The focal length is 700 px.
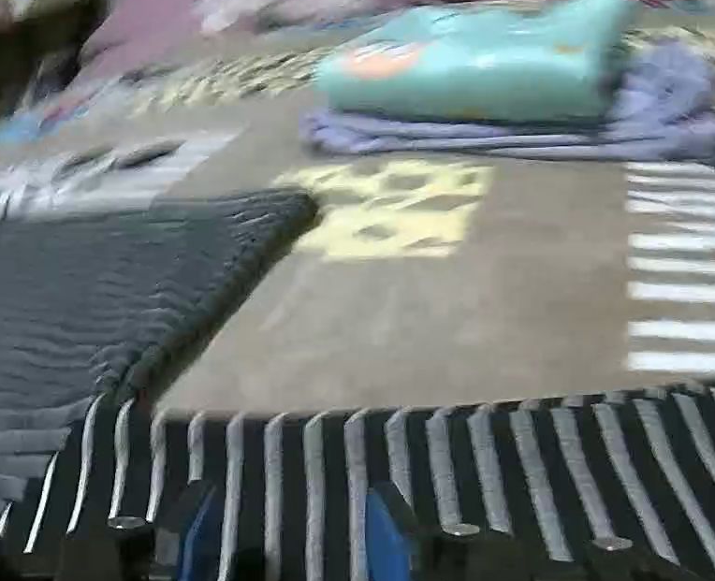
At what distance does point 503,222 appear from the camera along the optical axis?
320 mm

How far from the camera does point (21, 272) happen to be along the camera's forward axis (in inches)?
13.78

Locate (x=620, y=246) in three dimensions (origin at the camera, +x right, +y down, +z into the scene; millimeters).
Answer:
(112, -19, 280)

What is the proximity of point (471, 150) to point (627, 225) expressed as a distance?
147 millimetres

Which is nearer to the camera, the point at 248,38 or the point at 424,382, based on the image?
the point at 424,382

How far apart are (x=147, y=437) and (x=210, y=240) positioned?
15.2 cm

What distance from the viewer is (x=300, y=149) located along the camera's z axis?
19.22 inches

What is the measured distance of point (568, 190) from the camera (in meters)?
0.343

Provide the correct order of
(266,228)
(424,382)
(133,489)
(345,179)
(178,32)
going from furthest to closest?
(178,32) → (345,179) → (266,228) → (424,382) → (133,489)

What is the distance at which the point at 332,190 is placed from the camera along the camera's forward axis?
39.8cm

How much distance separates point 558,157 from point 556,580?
339 millimetres

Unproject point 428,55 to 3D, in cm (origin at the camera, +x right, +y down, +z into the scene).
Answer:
(4.6, -14.8, 42.0)

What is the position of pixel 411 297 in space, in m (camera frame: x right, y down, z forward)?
(0.021, 0.003, 0.271)

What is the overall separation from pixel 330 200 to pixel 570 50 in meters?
0.164

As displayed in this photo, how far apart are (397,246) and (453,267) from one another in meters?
0.037

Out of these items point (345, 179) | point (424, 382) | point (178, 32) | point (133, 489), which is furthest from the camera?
point (178, 32)

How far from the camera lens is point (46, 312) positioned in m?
0.297

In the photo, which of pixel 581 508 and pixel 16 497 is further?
pixel 16 497

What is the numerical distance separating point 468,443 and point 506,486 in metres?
0.018

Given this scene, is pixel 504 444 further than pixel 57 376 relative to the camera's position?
No

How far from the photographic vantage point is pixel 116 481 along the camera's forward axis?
0.625 ft

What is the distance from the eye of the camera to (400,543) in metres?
0.103

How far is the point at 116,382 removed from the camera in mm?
236
